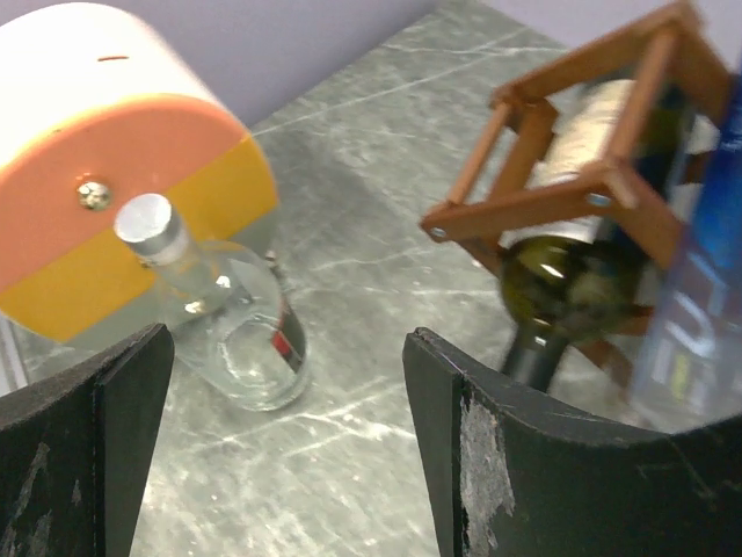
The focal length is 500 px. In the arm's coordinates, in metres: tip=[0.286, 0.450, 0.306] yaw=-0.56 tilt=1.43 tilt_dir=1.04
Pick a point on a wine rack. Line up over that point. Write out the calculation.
Wine rack: at (657, 43)
Going straight down, the gripper lands at: (382, 495)
Error right in the picture: about 0.176 m
Error up in the picture: about 0.174 m
Picture right, in the arm's axes = (cos(yaw), sin(yaw)) = (cos(-0.56), sin(-0.56)) = (0.847, -0.531)
Picture up, in the arm's axes = (-sin(yaw), cos(yaw)) = (0.531, 0.847)
Move = error right * picture right + error up * picture up = 0.176 * (0.847, -0.531) + 0.174 * (0.531, 0.847) = (0.241, 0.054) m
New position = tip + move = (0.286, 0.450) + (0.241, 0.054) = (0.527, 0.504) m
Length of the move = sqrt(0.241^2 + 0.054^2) = 0.247 m
Lined up before moving (within 0.02 m)? 0.247 >= 0.02, so no
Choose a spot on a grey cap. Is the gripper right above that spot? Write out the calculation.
Grey cap: at (148, 229)
Going straight down, the gripper lands at: (382, 495)
Error right in the picture: about -0.094 m
Error up in the picture: about 0.099 m
Picture right, in the arm's axes = (cos(yaw), sin(yaw)) = (cos(-0.56), sin(-0.56)) = (0.847, -0.531)
Picture up, in the arm's axes = (-sin(yaw), cos(yaw)) = (0.531, 0.847)
Move = error right * picture right + error up * picture up = -0.094 * (0.847, -0.531) + 0.099 * (0.531, 0.847) = (-0.027, 0.134) m
New position = tip + move = (0.286, 0.450) + (-0.027, 0.134) = (0.259, 0.584) m
Length of the move = sqrt((-0.027)^2 + 0.134^2) = 0.137 m
Lined up (within 0.02 m)? 0.137 >= 0.02, so no
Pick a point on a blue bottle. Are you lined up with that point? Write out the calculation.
Blue bottle: at (712, 362)
Going straight down, the gripper lands at: (382, 495)
Error right in the picture: about 0.146 m
Error up in the picture: about 0.009 m
Picture right, in the arm's axes = (cos(yaw), sin(yaw)) = (cos(-0.56), sin(-0.56)) = (0.847, -0.531)
Picture up, in the arm's axes = (-sin(yaw), cos(yaw)) = (0.531, 0.847)
Move = error right * picture right + error up * picture up = 0.146 * (0.847, -0.531) + 0.009 * (0.531, 0.847) = (0.128, -0.070) m
New position = tip + move = (0.286, 0.450) + (0.128, -0.070) = (0.414, 0.380) m
Length of the move = sqrt(0.128^2 + (-0.070)^2) = 0.146 m
Lined up (within 0.02 m)? 0.146 >= 0.02, so no
